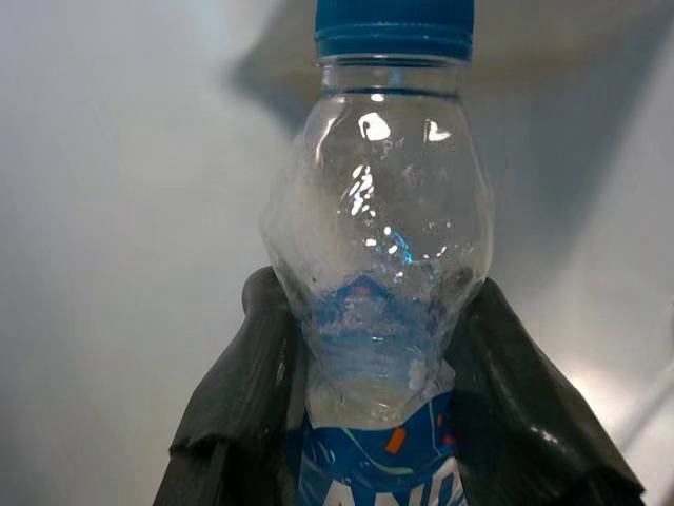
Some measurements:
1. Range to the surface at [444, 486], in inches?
3.2 inches
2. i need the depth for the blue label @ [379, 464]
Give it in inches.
3.0 inches
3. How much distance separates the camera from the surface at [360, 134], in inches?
2.8 inches
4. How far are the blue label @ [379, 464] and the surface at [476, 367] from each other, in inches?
1.0 inches
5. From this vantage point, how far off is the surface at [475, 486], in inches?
3.0 inches
